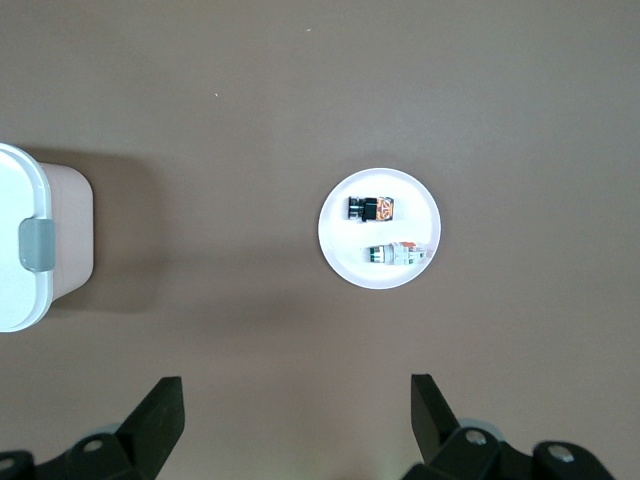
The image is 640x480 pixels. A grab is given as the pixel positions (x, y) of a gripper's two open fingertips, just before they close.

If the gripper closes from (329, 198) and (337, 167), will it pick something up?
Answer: No

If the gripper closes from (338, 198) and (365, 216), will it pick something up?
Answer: No

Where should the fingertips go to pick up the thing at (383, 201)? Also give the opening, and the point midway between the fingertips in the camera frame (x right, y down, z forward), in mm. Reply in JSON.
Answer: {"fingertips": [[369, 229], [372, 190]], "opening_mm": 60, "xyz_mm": [74, -49, 594]}

